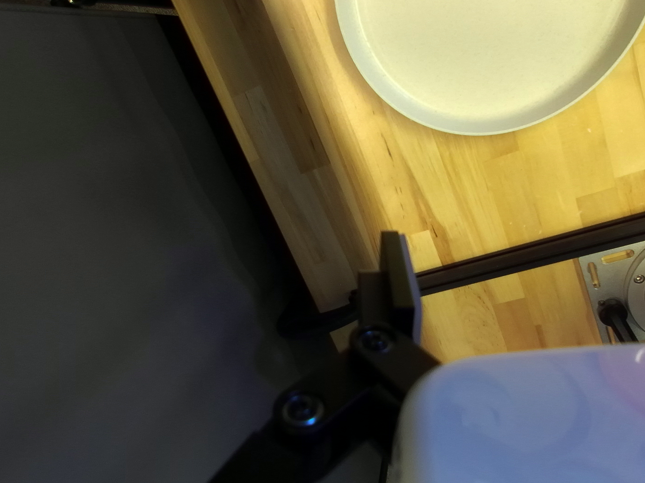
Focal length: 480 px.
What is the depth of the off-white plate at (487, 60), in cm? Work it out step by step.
Actual size: about 21.4 cm
Edge pixels: (357, 67), (614, 67)
Size in the image = 614 - 357 = 257 px
Distance = focal length * actual size / size in the image = 480 * 21.4 / 257 = 40.0 cm
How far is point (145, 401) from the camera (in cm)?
42.3
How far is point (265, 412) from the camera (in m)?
0.58
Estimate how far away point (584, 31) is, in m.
0.39
